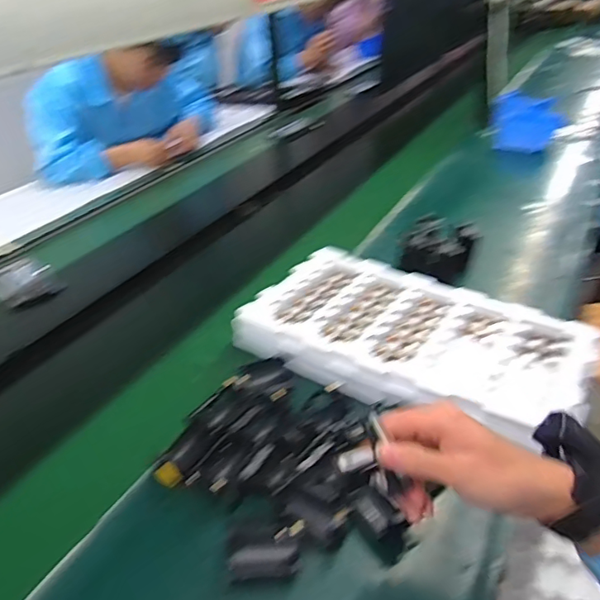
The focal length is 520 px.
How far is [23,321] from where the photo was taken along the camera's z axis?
87.6cm

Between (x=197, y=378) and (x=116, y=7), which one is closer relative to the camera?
(x=116, y=7)

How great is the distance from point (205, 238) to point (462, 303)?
55.8 centimetres

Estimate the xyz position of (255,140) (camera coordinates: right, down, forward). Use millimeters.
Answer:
(-145, -510, 1704)

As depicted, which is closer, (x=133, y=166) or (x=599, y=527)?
(x=599, y=527)

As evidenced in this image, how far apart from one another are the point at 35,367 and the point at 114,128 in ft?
3.107

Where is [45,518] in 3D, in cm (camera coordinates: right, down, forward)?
(-34.8, 29.9, 67.7)

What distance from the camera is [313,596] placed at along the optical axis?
0.453 meters

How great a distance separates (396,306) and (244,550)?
41.4 centimetres

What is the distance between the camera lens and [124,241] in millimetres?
1130

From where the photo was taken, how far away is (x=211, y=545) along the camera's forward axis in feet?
1.558

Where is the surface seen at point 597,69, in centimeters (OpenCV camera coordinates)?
(109.2, -84.2, 203.2)

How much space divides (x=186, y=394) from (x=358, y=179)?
1457mm

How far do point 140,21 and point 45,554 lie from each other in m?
0.634

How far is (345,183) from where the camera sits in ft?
6.718

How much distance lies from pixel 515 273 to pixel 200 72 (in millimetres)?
1622

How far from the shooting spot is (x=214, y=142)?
5.319ft

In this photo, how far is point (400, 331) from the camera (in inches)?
28.14

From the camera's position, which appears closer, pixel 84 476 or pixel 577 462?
pixel 577 462

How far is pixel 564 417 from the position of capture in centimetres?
43.4

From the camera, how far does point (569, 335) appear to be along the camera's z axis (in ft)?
2.284

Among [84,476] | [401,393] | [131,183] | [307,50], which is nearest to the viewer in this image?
[401,393]

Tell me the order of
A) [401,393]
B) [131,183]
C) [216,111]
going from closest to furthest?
1. [401,393]
2. [131,183]
3. [216,111]
